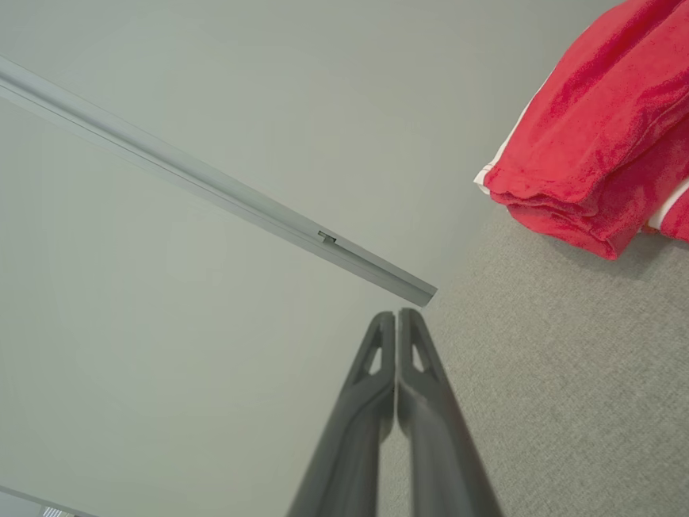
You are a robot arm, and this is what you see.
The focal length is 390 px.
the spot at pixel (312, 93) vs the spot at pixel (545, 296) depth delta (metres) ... 0.427
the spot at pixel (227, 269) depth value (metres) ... 0.818
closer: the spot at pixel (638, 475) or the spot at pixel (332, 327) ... spot at pixel (638, 475)
